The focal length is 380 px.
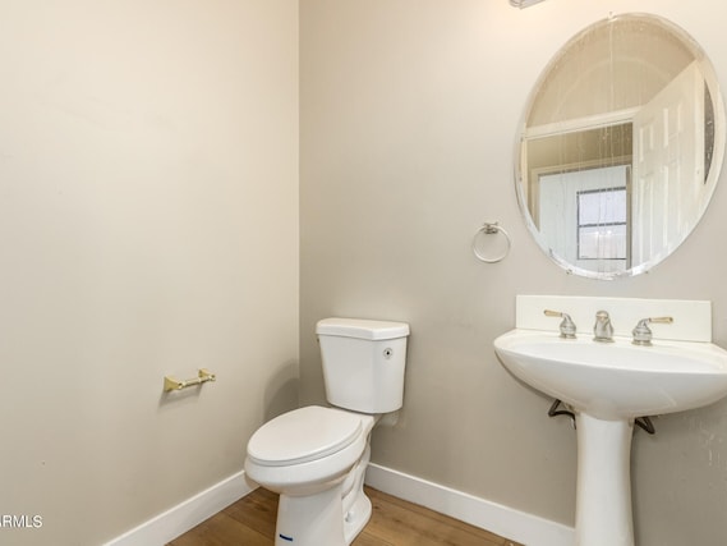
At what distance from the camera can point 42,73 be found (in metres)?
1.07

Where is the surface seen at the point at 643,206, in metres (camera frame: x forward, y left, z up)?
(1.20, -0.89, 0.21)

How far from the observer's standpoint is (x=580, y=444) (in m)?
1.12

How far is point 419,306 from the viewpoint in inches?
62.1

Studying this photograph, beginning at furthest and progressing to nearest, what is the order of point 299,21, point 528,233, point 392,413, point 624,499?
1. point 299,21
2. point 392,413
3. point 528,233
4. point 624,499

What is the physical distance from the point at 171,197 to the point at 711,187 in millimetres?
1738

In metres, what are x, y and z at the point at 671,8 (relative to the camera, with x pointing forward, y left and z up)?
(1.14, -0.93, 0.80)

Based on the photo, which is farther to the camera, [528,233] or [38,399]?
[528,233]

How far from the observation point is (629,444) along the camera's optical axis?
1.08 meters

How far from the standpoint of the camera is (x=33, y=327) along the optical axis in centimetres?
107

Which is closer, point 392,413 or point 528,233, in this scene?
point 528,233

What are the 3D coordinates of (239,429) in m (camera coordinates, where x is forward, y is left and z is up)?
(1.65, 0.54, -0.68)

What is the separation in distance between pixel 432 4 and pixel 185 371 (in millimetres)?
1754

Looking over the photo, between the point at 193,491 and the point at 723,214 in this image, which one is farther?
the point at 193,491

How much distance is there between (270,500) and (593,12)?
7.25 ft

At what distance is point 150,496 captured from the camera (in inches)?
52.3

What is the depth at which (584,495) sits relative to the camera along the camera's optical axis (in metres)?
1.09

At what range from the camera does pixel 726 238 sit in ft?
3.51

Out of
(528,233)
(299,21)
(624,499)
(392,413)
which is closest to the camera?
(624,499)

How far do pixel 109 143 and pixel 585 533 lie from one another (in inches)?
73.8

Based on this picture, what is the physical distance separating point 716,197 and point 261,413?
6.06ft

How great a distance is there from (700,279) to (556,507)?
34.5 inches

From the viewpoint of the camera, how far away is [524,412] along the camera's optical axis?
1.36 metres
